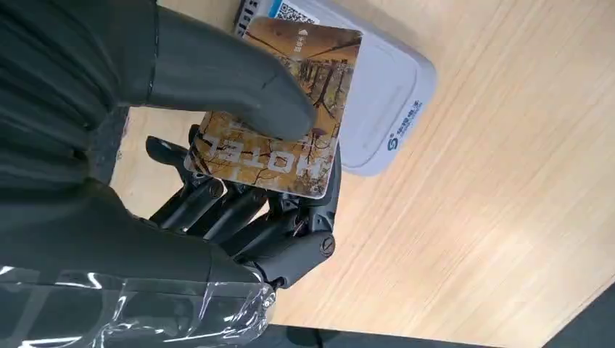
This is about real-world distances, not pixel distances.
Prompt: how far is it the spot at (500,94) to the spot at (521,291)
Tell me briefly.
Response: approx 29 cm

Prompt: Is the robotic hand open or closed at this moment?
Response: The robotic hand is closed, with the card held between its thumb and fingers.

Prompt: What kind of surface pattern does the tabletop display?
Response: The tabletop displays a light wood-grain pattern.

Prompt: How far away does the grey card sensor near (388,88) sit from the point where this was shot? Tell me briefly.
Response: 20 cm.

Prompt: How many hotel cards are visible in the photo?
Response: One card

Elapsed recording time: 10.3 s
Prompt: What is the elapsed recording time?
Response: The elapsed recording time is 10.3 s.

